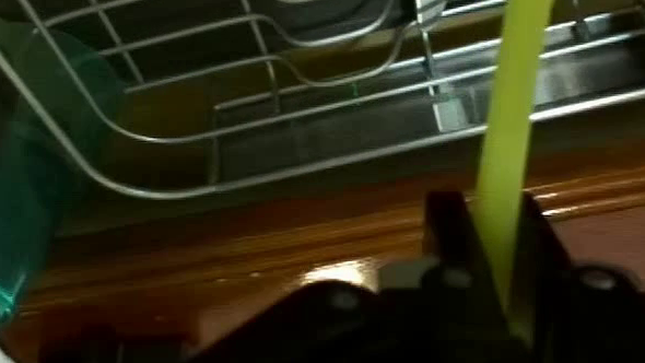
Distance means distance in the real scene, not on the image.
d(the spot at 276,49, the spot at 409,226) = 5 inches
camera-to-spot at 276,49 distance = 18 inches
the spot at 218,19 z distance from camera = 17 inches
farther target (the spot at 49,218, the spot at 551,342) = The spot at 49,218
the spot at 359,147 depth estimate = 17 inches
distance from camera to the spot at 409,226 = 17 inches
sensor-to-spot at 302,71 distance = 18 inches
